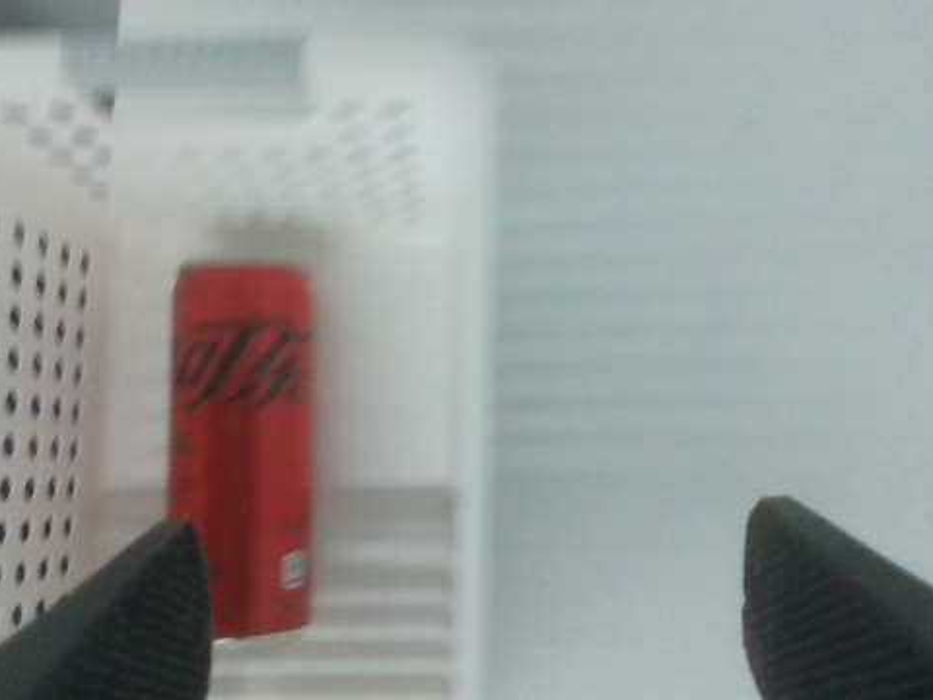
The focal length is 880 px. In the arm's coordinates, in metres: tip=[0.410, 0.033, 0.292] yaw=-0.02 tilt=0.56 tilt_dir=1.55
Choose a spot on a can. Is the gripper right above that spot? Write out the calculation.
Can: at (241, 457)
Where the gripper would land: (476, 539)
Gap right in the image: about -0.079 m
Gap up in the image: about 0.031 m
Image right, in the arm's axes = (cos(yaw), sin(yaw)) = (cos(-0.02), sin(-0.02)) = (1.000, -0.020)
Image up, in the arm's axes = (-sin(yaw), cos(yaw)) = (0.020, 1.000)
Move = gap right * image right + gap up * image up = -0.079 * (1.000, -0.020) + 0.031 * (0.020, 1.000) = (-0.078, 0.033) m
Goal = tip + move = (0.410, 0.033) + (-0.078, 0.033) = (0.332, 0.066) m
Length of the move = sqrt((-0.078)^2 + 0.033^2) = 0.085 m
Lined up (within 0.02 m)? 0.085 >= 0.02, so no
